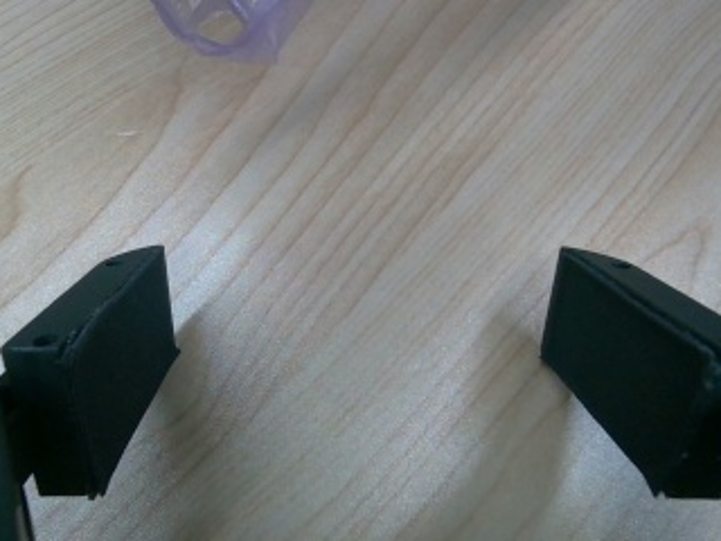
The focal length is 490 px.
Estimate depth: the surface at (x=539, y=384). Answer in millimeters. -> 102 millimeters
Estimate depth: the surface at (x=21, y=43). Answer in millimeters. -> 134 millimeters
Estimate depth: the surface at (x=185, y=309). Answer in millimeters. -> 103 millimeters
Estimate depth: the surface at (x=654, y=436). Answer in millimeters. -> 70 millimeters
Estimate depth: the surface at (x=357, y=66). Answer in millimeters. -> 138 millimeters
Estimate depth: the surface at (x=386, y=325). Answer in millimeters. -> 105 millimeters
